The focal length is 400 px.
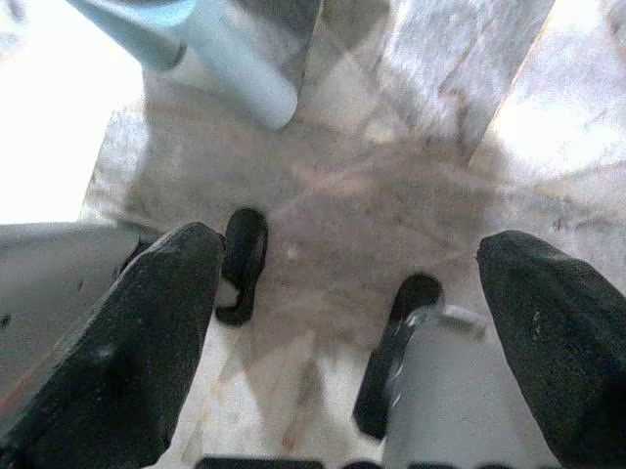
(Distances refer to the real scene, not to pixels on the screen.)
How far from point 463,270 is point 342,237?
0.605 feet

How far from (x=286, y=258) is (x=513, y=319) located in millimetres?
551

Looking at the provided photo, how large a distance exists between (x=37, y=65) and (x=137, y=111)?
222 mm

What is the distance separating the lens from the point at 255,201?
2.079 ft

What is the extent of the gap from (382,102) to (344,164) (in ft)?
0.359

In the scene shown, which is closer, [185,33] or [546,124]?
[185,33]

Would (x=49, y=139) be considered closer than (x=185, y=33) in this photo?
No

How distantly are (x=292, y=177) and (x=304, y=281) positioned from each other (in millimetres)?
166

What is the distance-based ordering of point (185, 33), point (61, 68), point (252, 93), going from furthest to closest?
point (61, 68) → point (252, 93) → point (185, 33)

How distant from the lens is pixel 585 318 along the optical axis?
63mm

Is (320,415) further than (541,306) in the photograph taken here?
Yes

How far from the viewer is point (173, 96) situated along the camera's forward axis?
0.650 metres

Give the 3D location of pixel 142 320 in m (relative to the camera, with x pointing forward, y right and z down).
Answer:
(0.063, -0.027, 0.014)

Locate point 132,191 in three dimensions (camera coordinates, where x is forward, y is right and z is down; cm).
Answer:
(68.0, -31.0, -6.9)

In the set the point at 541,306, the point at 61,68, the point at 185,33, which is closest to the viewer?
the point at 541,306

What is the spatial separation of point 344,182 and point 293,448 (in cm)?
44.2

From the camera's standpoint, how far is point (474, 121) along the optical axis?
1.899 feet

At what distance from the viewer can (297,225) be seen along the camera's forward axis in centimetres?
62.5

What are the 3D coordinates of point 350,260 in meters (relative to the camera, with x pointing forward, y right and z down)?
(0.611, 0.058, 0.043)

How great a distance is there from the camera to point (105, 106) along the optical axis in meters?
0.676

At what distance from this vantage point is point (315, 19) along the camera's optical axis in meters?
0.606

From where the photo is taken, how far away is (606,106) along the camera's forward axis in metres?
0.554

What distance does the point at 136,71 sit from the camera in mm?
662
